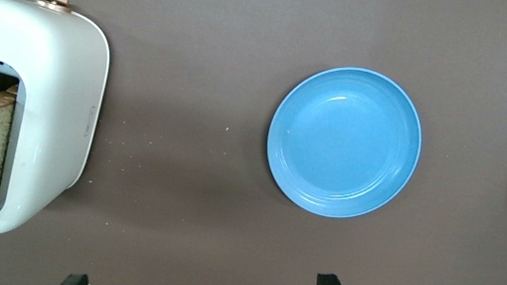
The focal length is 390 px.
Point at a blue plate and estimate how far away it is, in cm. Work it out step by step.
Location: (346, 137)
Opposite edges: (267, 142), (421, 142)
Size in pixels = 421 - 267 = 154 px
Actual size ≈ 20.0 cm
Distance from the camera = focal length × actual size / size in pixels = 390 × 20.0 / 154 = 50.6 cm
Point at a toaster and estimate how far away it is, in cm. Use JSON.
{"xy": [3, 41], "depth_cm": 32.7}
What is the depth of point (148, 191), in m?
0.532
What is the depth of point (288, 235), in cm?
55.0
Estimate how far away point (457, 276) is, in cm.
57.0
